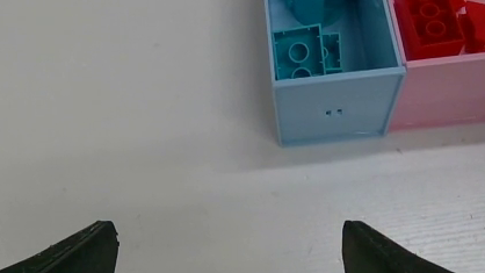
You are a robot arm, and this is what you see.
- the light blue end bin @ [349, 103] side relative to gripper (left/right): right
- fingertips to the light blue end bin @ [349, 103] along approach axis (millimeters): 130
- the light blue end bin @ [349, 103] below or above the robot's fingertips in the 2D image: above
